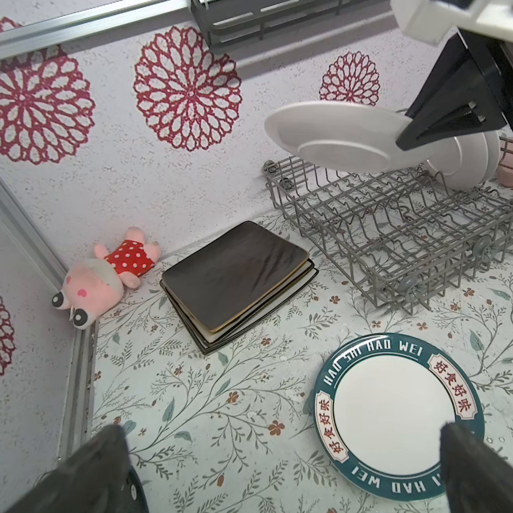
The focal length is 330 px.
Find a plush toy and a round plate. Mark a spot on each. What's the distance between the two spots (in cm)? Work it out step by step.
Plush toy: pixel (98, 277), depth ≈ 61.0 cm
Round plate: pixel (391, 388), depth ≈ 39.5 cm
Gap across the image ≈ 48.8 cm
Depth gap = 61.0 - 39.5 = 21.5 cm
Straight-line distance = √(gap across the image² + depth gap²) = √(48.8² + 21.5²) = 53.3 cm
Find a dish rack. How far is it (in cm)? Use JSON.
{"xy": [407, 236], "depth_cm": 60.6}
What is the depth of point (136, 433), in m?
0.43
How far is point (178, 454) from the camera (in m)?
0.40
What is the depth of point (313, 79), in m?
0.74
